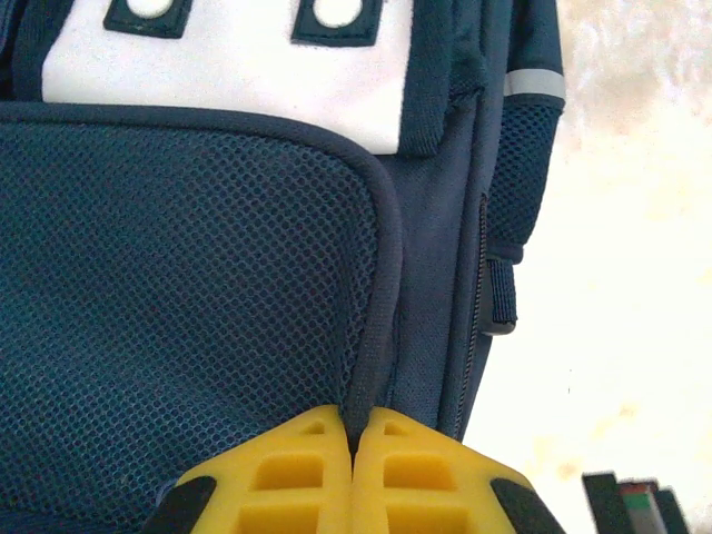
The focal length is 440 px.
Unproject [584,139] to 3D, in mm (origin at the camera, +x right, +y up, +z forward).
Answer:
(166, 92, 306)

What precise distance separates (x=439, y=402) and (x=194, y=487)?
0.073 meters

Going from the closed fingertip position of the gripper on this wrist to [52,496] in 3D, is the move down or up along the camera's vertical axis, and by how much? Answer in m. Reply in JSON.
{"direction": "down", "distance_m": 0.025}

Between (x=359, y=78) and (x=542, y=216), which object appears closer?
(x=359, y=78)

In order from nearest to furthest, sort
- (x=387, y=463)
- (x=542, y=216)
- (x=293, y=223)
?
1. (x=387, y=463)
2. (x=293, y=223)
3. (x=542, y=216)

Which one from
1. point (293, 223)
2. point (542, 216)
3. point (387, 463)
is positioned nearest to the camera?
point (387, 463)

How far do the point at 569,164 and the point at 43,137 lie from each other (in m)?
0.304

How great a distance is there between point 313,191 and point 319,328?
0.104 ft

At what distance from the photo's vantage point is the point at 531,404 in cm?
31.6

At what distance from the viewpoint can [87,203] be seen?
0.372 ft

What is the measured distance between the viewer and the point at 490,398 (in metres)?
0.303

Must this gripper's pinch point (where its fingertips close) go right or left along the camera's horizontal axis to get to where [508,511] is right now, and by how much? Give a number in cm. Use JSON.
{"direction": "right", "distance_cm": 2.0}

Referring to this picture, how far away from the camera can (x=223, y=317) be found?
0.351 ft

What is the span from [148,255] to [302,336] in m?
0.045

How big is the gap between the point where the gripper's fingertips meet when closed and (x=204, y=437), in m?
0.039

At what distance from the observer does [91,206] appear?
0.113 meters

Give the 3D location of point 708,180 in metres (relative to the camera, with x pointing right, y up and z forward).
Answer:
(0.293, 0.073, 0.352)

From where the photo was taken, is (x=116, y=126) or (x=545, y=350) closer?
(x=116, y=126)

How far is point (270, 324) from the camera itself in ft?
0.344

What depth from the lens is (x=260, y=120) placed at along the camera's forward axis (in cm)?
10.6

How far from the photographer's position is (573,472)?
1.111ft

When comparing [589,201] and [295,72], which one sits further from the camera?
[589,201]

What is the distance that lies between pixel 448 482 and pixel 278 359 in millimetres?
50

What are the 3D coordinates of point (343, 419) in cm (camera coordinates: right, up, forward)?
(-0.1, -2.8, 8.3)

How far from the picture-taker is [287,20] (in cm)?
11.6

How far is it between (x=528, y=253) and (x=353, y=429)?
256 millimetres

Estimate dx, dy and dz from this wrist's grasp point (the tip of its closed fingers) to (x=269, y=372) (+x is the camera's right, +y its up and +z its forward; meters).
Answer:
(-0.020, 0.010, 0.011)
